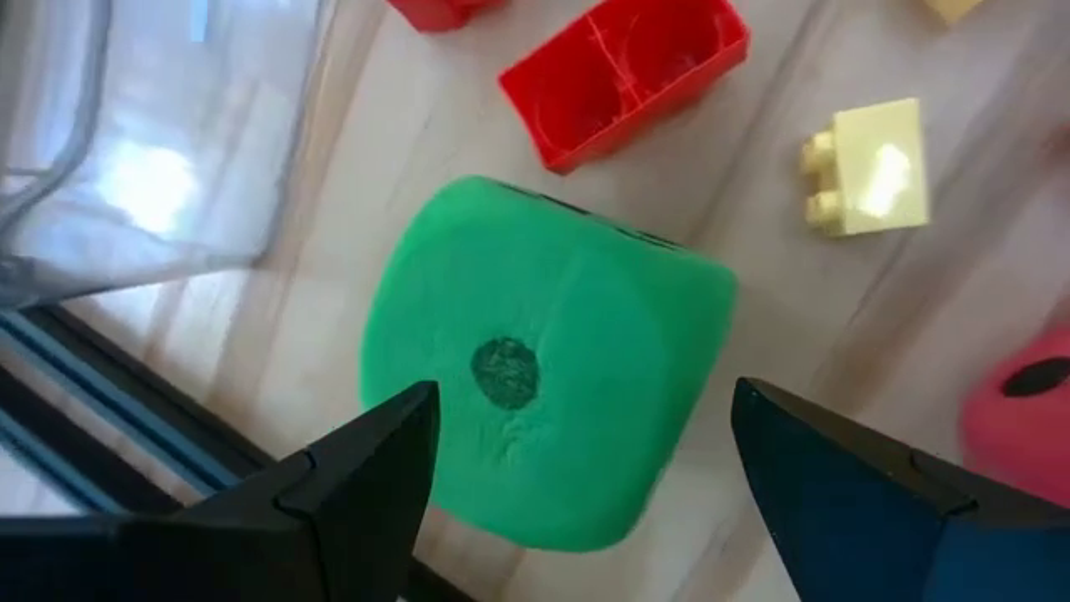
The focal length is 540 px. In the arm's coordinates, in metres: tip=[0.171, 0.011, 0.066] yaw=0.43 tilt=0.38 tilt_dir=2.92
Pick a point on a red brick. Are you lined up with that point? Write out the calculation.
Red brick: at (622, 79)
Where the gripper would land: (595, 393)
Offset right in the picture ≈ -0.003 m
Offset up in the picture ≈ 0.078 m
Picture right, in the arm's axes = (cos(yaw), sin(yaw)) = (cos(0.43), sin(0.43)) = (0.909, 0.417)
Picture up, in the arm's axes = (-sin(yaw), cos(yaw)) = (-0.417, 0.909)
Move = offset right · picture right + offset up · picture up = -0.003 · (0.909, 0.417) + 0.078 · (-0.417, 0.909) = (-0.035, 0.070) m
New position = tip + move = (0.171, 0.011) + (-0.035, 0.070) = (0.136, 0.081) m
Length of the move = √((-0.035)² + 0.070²) = 0.078 m
Lined up (within 0.02 m)? 0.078 ≥ 0.02, so no
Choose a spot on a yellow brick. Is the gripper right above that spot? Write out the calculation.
Yellow brick: at (866, 163)
Where the gripper would land: (595, 393)
Offset right in the picture ≈ 0.060 m
Offset up in the picture ≈ 0.052 m
Picture right, in the arm's axes = (cos(yaw), sin(yaw)) = (cos(0.43), sin(0.43)) = (0.909, 0.417)
Picture up, in the arm's axes = (-sin(yaw), cos(yaw)) = (-0.417, 0.909)
Move = offset right · picture right + offset up · picture up = 0.060 · (0.909, 0.417) + 0.052 · (-0.417, 0.909) = (0.033, 0.072) m
New position = tip + move = (0.171, 0.011) + (0.033, 0.072) = (0.204, 0.083) m
Length of the move = √(0.033² + 0.072²) = 0.079 m
Lined up (within 0.02 m)? 0.079 ≥ 0.02, so no
